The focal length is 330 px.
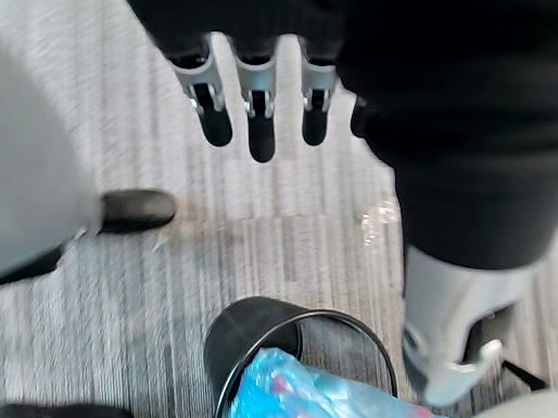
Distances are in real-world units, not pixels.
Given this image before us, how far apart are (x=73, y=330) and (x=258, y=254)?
30.3cm

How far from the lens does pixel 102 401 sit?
510 millimetres

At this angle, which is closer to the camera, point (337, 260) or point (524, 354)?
point (337, 260)

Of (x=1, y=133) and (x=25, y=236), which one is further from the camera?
(x=25, y=236)

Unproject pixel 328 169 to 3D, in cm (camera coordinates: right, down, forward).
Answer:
(10.5, -8.2, 67.6)

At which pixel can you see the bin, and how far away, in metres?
(265,329), 0.338 metres

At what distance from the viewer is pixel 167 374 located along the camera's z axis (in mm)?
541

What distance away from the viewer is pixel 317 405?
24.6 cm

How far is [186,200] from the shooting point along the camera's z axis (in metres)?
0.573

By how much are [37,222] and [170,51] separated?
187 mm

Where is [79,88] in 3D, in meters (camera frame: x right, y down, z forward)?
(-0.309, -0.188, 0.534)

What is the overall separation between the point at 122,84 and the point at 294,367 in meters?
0.511

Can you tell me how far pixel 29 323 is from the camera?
1.607 feet

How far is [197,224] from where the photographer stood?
1.885 ft

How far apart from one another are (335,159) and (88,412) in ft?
1.954

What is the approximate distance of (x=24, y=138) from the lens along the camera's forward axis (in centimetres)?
19.7

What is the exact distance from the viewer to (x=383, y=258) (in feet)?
2.305

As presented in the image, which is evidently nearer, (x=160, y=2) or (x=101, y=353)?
(x=160, y=2)
